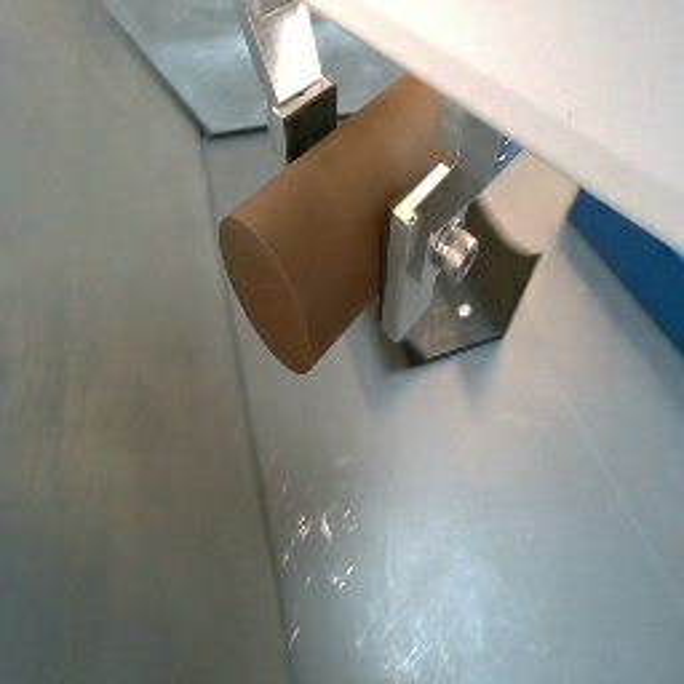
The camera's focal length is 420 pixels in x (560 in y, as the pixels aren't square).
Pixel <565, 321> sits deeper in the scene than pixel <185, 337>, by 8.1 centimeters.
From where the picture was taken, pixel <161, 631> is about 18.8 centimeters away.
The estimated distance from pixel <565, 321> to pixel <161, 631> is 35.8 centimeters.
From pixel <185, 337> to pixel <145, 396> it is 5.5 centimeters.
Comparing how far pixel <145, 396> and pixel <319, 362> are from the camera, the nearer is pixel <145, 396>.
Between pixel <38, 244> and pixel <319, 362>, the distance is 19.4 centimeters.
